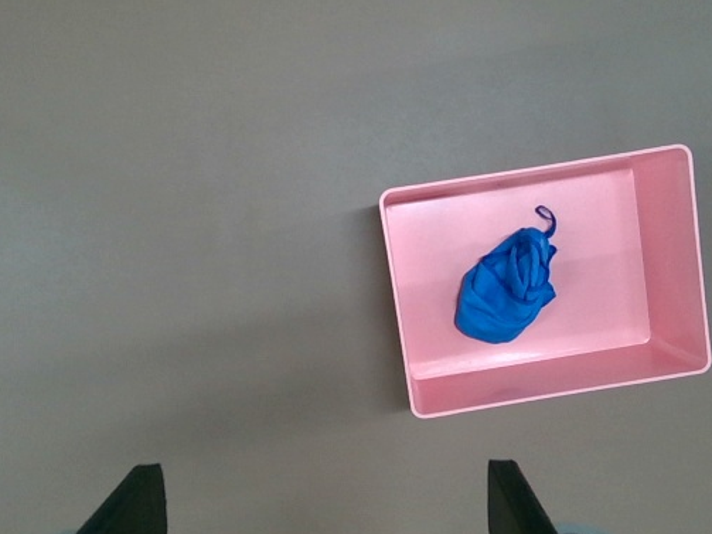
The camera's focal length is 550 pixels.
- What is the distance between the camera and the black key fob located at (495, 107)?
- This image doesn't seem to have a black key fob in it.
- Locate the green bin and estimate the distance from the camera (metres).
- I don't see any green bin in this image.
- Point to the bin, then give the depth in metres.
- (671, 257), 0.602 metres
- please estimate depth for the spot at pixel (677, 9)
- 0.626 metres.
